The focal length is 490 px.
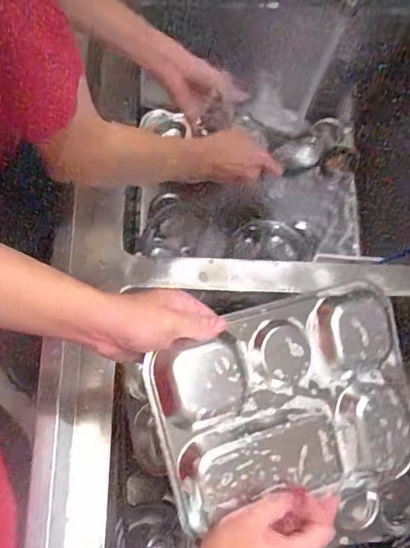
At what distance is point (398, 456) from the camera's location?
540 millimetres

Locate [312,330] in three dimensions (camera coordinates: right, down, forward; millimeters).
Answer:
(114, 68, 547)

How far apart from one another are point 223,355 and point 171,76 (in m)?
0.50

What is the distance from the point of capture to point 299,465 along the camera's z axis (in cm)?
49.0

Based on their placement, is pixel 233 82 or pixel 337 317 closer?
pixel 337 317

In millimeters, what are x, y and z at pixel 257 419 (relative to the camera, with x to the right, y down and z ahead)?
(54, 153, 497)

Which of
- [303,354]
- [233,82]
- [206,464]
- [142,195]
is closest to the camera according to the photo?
[206,464]

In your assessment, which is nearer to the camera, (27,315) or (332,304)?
(27,315)

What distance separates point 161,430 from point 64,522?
0.874ft

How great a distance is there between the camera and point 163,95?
0.86m

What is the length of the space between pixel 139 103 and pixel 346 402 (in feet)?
1.92

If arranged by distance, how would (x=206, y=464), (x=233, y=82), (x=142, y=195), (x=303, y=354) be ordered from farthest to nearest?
(x=142, y=195), (x=233, y=82), (x=303, y=354), (x=206, y=464)

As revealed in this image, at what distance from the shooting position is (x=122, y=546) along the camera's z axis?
722mm

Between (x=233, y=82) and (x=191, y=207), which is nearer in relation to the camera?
(x=233, y=82)

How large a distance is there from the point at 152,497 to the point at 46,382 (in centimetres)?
27.8

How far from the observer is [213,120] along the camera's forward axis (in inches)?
34.60

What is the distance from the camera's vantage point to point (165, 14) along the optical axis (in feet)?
3.19

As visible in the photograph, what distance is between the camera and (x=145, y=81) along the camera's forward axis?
2.755 feet

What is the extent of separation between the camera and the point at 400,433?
54.1 centimetres

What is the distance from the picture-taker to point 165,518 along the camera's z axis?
0.76m

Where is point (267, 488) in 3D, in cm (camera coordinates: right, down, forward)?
(6.2, 21.6, 46.8)

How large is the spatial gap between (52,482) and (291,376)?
36.2 cm
